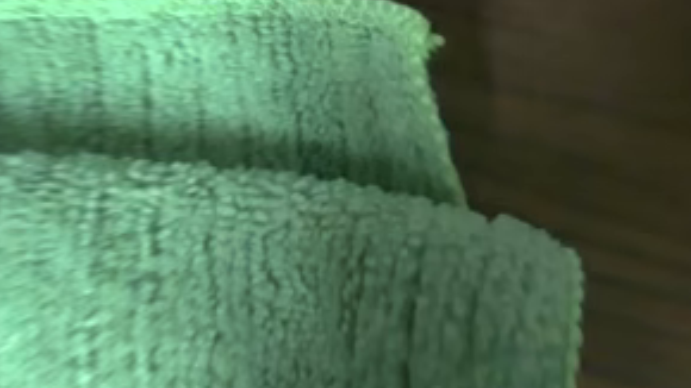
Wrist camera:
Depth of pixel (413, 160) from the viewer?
I'd estimate 4.5 in.
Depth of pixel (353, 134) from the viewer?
I'd estimate 4.6 in.
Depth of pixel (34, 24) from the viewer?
I'd estimate 4.6 in.
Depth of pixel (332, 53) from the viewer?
I'd estimate 4.5 in.
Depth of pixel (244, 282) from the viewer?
I'd estimate 4.3 in.
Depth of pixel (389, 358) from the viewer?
I'd estimate 4.2 in.
